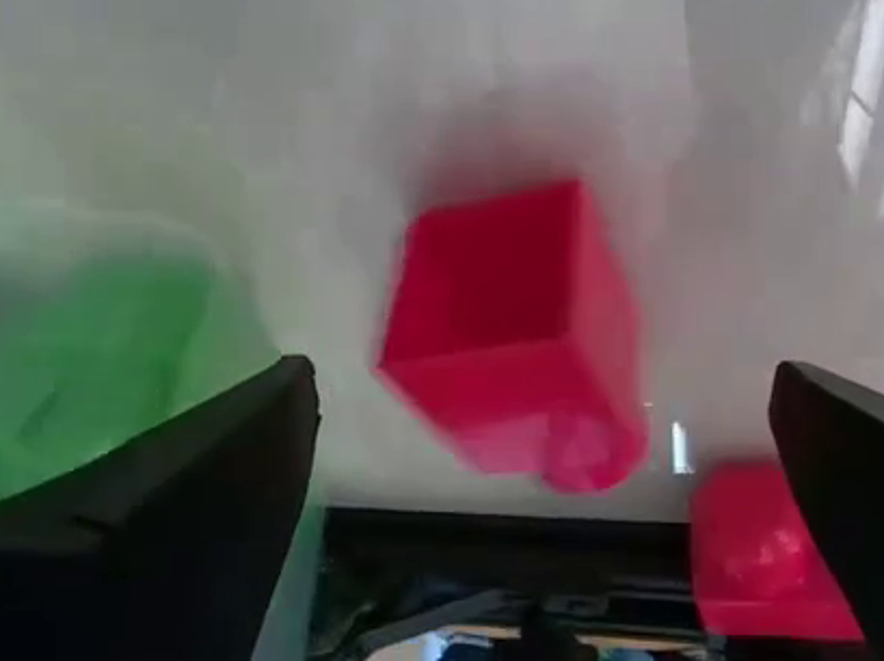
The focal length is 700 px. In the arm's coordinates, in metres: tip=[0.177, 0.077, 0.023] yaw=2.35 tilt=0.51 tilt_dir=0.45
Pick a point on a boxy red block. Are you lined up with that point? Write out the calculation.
Boxy red block: at (511, 325)
Spot straight below the gripper: (553, 391)
Error right in the picture ≈ -0.007 m
Error up in the picture ≈ 0.011 m
Picture right, in the arm's axes = (cos(yaw), sin(yaw)) = (cos(2.35), sin(2.35)) = (-0.703, 0.711)
Picture up, in the arm's axes = (-sin(yaw), cos(yaw)) = (-0.711, -0.703)
Move = error right * picture right + error up * picture up = -0.007 * (-0.703, 0.711) + 0.011 * (-0.711, -0.703) = (-0.003, -0.013) m
New position = tip + move = (0.177, 0.077) + (-0.003, -0.013) = (0.174, 0.064) m
Distance to move = sqrt((-0.003)^2 + (-0.013)^2) = 0.013 m
Lined up (within 0.02 m)? 0.013 < 0.02, so yes
